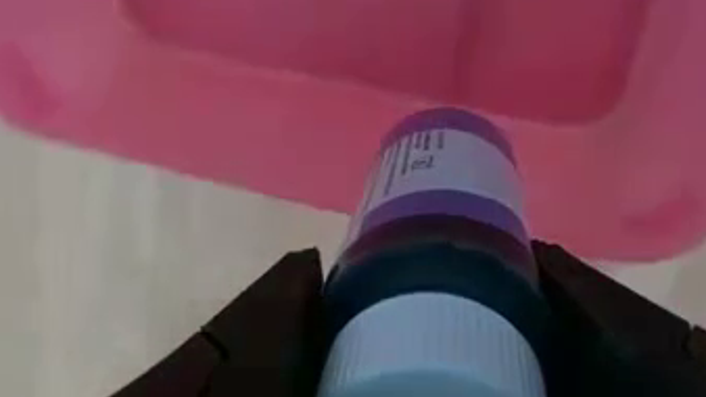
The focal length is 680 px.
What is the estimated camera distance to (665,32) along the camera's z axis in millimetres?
203

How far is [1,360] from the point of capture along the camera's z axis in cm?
28.5

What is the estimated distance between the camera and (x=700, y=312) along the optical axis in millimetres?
247

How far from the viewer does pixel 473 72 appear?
0.709ft

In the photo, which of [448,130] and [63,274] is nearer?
[448,130]

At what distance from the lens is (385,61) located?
217 millimetres

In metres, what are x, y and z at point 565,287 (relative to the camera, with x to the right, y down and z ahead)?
(0.027, 0.011, 0.088)

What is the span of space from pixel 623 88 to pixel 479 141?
11.5cm

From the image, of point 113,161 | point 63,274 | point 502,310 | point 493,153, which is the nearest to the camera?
point 502,310

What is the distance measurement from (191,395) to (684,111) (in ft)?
0.585

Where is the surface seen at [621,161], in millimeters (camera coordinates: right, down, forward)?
(80, -11, 200)

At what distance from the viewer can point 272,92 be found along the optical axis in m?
0.225

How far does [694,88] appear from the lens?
19.8 centimetres

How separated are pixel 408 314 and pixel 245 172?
0.557 feet

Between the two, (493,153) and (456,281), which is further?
(493,153)

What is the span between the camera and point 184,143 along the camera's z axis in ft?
0.772

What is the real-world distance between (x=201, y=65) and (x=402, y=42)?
67 millimetres

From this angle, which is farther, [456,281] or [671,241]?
[671,241]

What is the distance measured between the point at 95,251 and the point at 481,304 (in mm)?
210

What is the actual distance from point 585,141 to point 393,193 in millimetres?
135

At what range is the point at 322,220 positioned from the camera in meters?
0.244

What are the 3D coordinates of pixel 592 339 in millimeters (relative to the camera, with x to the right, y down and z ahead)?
(27, 16, 78)

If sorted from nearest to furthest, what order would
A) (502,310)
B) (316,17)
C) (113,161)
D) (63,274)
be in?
(502,310) < (316,17) < (113,161) < (63,274)
